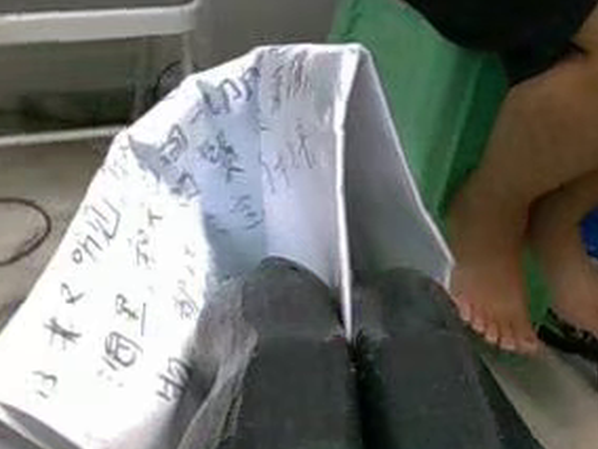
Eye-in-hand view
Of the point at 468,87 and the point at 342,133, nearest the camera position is the point at 342,133.
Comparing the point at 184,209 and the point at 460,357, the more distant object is the point at 184,209.
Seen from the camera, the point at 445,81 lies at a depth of 98 cm.
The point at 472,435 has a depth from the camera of 6 cm.
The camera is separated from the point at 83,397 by 9 cm.
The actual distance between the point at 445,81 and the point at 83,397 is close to 93 cm.
